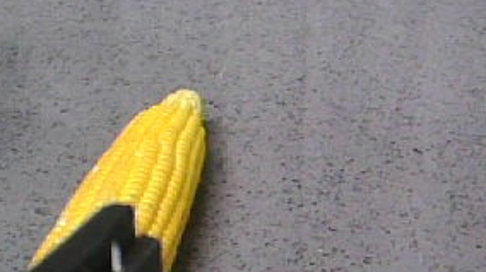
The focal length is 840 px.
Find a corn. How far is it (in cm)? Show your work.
Location: (134, 180)
Endpoints: (94, 166), (188, 226)
Apparent size = sqrt((188 - 94)^2 + (226 - 166)^2) = 112 px
Real size: about 5.0 cm
Depth = focal length * real size / apparent size = 840 * 5.0 / 112 = 37.5 cm
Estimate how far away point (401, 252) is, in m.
0.404
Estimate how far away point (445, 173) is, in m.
0.457
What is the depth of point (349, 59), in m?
0.553
